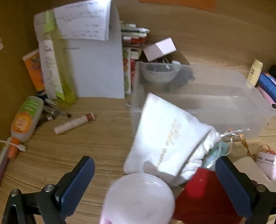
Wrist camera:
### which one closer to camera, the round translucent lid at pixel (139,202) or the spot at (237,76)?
the round translucent lid at pixel (139,202)

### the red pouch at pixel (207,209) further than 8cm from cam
yes

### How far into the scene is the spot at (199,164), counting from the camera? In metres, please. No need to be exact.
0.16m

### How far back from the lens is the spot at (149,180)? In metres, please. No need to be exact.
0.13m

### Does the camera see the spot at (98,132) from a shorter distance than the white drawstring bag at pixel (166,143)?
no

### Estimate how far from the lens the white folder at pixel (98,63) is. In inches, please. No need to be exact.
11in

